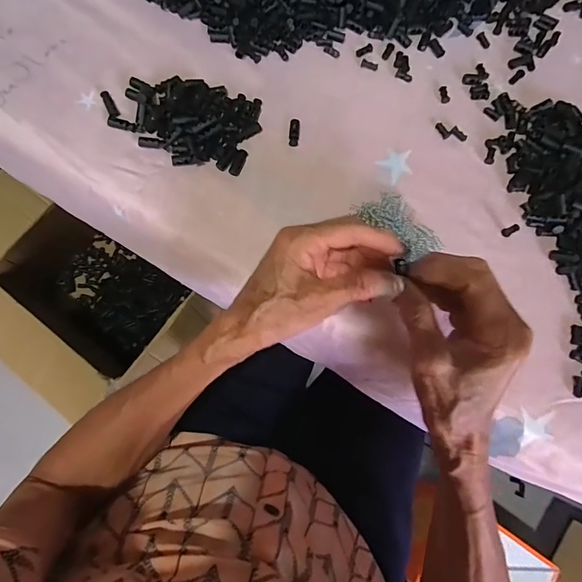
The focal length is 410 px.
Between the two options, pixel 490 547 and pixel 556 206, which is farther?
pixel 556 206

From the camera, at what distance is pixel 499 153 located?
15.80 inches

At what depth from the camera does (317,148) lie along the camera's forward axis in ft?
1.233

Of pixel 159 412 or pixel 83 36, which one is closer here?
pixel 159 412

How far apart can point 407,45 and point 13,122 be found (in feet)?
1.290

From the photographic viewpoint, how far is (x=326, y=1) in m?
0.394

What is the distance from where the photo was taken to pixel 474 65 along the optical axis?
1.360 feet

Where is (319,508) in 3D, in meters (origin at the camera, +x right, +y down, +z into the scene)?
(0.024, 0.199, 0.394)

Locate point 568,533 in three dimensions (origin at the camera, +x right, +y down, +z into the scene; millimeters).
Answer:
(479, 420, 787)

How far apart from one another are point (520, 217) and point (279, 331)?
26.5 centimetres

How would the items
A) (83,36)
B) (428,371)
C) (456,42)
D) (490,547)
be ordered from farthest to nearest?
(456,42) → (83,36) → (490,547) → (428,371)

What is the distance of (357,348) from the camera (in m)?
0.361

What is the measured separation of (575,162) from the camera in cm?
38.7

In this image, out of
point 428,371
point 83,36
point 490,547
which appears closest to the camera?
point 428,371

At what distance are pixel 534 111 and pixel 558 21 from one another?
123 millimetres

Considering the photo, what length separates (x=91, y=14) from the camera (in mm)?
375

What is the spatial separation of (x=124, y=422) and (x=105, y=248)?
2.123ft

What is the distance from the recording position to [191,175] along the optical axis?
1.172ft

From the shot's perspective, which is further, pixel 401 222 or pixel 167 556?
pixel 401 222

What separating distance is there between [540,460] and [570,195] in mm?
231

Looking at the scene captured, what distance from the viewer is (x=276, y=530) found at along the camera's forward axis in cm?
31.9

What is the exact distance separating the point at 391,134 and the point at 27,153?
346mm

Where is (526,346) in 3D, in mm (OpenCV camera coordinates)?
(137, 31, 255)
